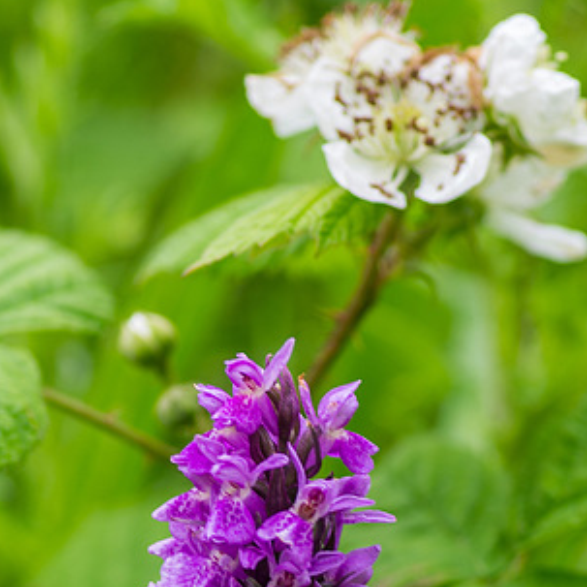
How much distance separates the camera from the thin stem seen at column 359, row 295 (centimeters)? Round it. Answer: 32 centimeters.
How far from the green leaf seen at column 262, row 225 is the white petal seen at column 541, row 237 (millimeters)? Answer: 66 millimeters.
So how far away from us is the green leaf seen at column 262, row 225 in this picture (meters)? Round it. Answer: 0.29 meters.
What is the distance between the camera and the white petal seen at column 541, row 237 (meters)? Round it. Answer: 0.33 meters.
